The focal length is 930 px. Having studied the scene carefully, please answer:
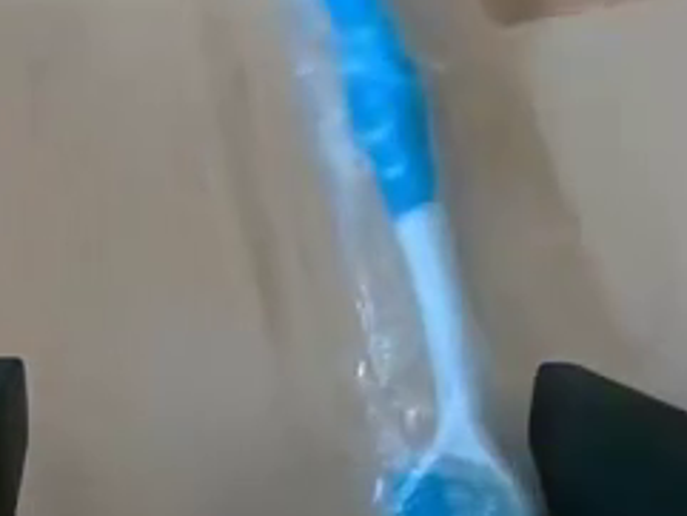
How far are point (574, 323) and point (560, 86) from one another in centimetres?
4.0

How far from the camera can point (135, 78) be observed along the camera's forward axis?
0.152m

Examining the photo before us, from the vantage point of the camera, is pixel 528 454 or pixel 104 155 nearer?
pixel 528 454

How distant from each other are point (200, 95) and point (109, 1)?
0.028 m

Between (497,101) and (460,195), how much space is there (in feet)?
0.060

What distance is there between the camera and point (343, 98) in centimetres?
14.9

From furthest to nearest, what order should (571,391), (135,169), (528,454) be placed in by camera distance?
1. (135,169)
2. (528,454)
3. (571,391)

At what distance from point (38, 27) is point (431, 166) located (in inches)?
2.92

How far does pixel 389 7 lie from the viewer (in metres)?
0.159

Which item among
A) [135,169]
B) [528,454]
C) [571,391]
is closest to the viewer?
[571,391]

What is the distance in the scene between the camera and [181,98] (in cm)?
15.0

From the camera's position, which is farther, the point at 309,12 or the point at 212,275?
the point at 309,12

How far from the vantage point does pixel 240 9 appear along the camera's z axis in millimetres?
159

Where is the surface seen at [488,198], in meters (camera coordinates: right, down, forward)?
(0.021, -0.009, 0.142)

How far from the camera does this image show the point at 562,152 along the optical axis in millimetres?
146

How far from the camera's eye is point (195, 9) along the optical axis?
159 millimetres

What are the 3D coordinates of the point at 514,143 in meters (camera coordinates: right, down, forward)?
(0.025, -0.017, 0.147)

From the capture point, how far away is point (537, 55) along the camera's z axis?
0.154m

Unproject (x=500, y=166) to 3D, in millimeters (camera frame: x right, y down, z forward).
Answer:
(23, -14, 145)

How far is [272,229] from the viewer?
13.9 cm

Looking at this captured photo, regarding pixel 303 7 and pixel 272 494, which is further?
pixel 303 7

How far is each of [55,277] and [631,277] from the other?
0.083 m
